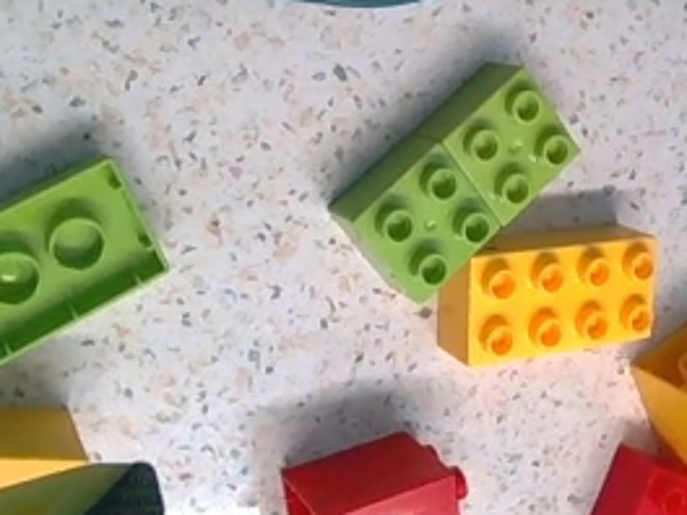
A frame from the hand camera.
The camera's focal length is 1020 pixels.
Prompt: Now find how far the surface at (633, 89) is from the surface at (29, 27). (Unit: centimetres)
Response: 17.6 cm

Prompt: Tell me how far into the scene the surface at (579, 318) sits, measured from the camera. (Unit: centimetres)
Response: 29.1 cm

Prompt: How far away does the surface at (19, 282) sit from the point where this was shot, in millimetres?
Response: 243 mm

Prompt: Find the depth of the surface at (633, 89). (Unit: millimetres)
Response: 306 mm

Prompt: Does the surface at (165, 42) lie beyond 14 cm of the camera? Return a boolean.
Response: True

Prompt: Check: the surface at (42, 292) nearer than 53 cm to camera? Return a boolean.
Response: True

